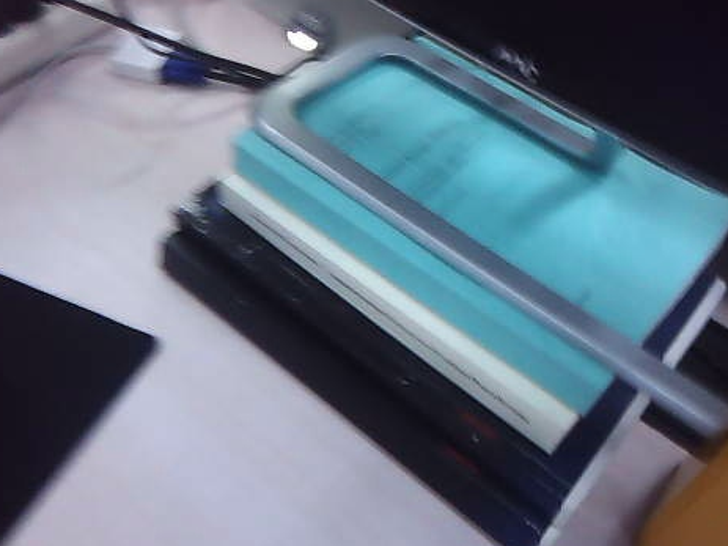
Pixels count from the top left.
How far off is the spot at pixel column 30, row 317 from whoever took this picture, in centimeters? ~43.4cm
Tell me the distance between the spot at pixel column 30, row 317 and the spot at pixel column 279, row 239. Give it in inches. ~6.1in
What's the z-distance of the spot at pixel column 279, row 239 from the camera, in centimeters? ~42.4cm
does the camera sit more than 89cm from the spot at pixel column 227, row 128 no
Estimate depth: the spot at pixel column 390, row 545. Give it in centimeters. ~36.3cm
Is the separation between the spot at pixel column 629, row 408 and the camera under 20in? yes
